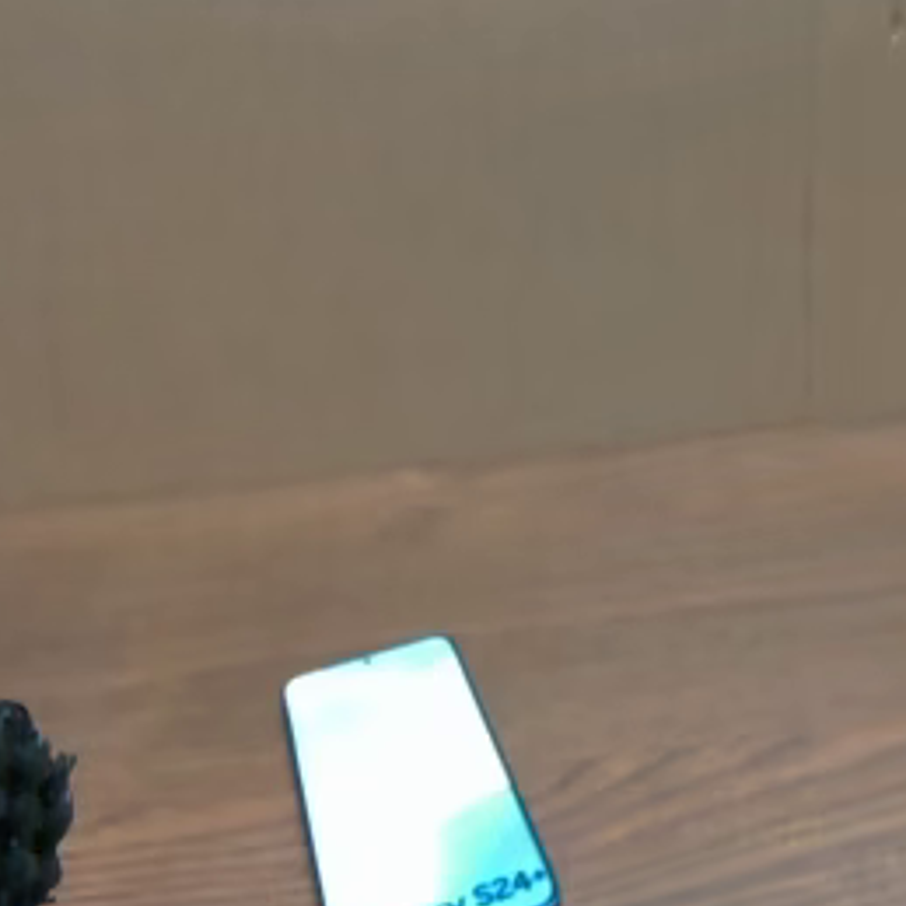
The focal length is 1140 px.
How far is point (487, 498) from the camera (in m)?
0.628
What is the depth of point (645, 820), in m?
0.410
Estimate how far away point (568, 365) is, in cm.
65.6
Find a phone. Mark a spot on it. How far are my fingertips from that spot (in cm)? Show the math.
Where the fingertips would meet: at (593, 761), depth ~ 9.5 cm
Phone: at (435, 879), depth ~ 38.1 cm
Forward = object depth - fingertip depth = 38.1 - 9.5 = 28.6 cm
Right of the fingertips ~ -5.6 cm
Down from the fingertips ~ 14.1 cm
Distance = sqrt(forward**2 + right**2 + down**2) = sqrt(28.6**2 + (-5.6)**2 + 14.1**2) = 32.4 cm
